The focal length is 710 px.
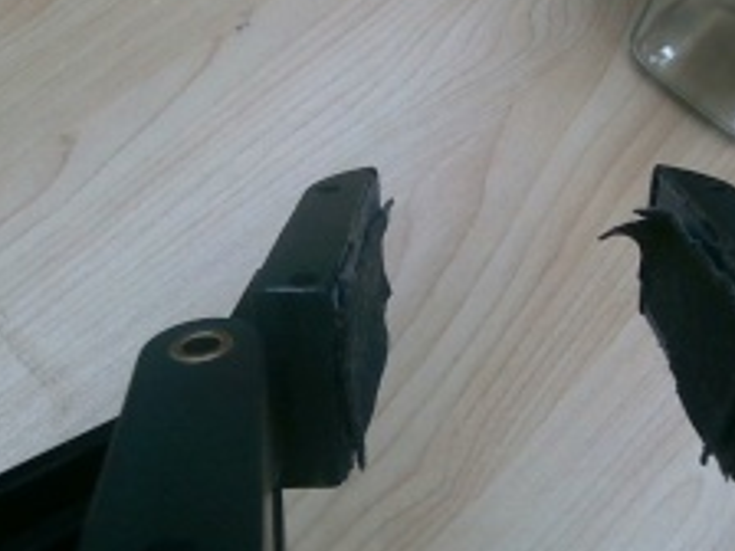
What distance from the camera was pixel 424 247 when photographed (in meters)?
0.246

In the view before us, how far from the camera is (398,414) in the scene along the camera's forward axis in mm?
225

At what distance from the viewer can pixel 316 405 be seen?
85 mm

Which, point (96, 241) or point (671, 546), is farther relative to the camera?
point (96, 241)

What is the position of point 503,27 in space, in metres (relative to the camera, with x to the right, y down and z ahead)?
(0.056, -0.102, 0.283)

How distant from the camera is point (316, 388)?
84 mm

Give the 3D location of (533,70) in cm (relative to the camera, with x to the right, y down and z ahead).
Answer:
(6.7, -8.2, 27.6)

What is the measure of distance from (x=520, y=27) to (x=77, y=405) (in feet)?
0.694

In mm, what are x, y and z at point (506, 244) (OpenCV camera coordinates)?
(50, -11, 247)

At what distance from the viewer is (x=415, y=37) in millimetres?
280

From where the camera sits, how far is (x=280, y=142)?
0.261 metres

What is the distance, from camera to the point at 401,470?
0.219 metres

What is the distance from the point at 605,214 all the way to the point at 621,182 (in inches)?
0.65

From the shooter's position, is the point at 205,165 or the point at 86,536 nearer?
the point at 86,536

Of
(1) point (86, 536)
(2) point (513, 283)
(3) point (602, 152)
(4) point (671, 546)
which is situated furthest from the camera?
(3) point (602, 152)

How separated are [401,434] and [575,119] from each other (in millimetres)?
138

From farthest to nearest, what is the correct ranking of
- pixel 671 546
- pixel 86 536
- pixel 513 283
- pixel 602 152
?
pixel 602 152, pixel 513 283, pixel 671 546, pixel 86 536

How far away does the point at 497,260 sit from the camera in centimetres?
24.5

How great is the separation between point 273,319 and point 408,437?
0.150m

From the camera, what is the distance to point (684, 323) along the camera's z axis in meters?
0.091

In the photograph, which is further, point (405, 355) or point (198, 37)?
point (198, 37)

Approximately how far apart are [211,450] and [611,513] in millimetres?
184
